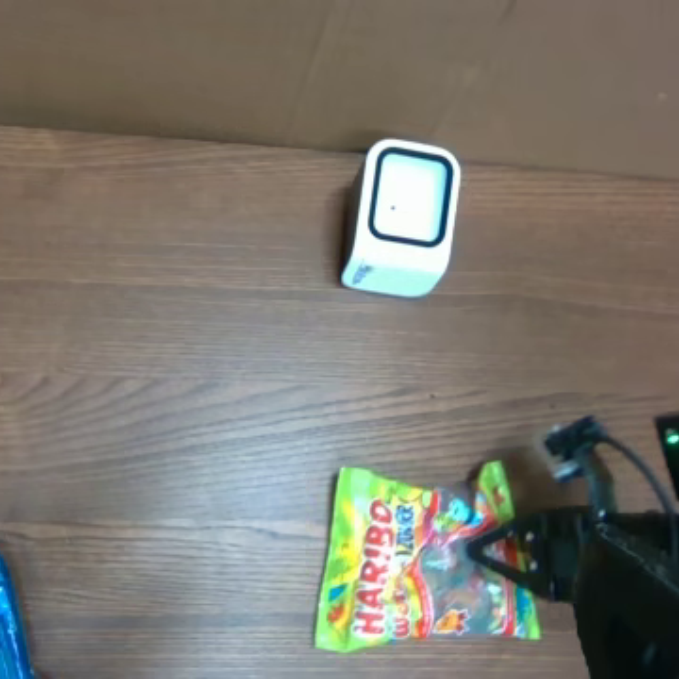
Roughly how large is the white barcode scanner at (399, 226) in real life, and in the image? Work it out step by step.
Real size ≈ 14.0 cm
Edges: (390, 295), (412, 142)
Apparent size = √((412 − 390)² + (295 − 142)²) = 155 px
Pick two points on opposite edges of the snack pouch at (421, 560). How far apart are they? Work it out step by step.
Real size ≈ 12.0 cm
Edges: (416, 488), (427, 636)
Apparent size = √((427 − 416)² + (636 − 488)²) = 148 px
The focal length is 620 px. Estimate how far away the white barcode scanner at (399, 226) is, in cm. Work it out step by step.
Depth = focal length × real size / apparent size = 620 × 14.0 / 155 = 56.0 cm
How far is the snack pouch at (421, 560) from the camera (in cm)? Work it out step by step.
Depth = focal length × real size / apparent size = 620 × 12.0 / 148 = 50.3 cm
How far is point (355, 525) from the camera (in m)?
0.522
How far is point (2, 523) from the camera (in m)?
0.487
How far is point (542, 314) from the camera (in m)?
0.622
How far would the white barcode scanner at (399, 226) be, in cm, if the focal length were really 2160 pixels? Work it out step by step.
Depth = focal length × real size / apparent size = 2160 × 14.0 / 155 = 195.1 cm
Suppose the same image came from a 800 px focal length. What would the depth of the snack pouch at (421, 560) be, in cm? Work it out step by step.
Depth = focal length × real size / apparent size = 800 × 12.0 / 148 = 64.9 cm
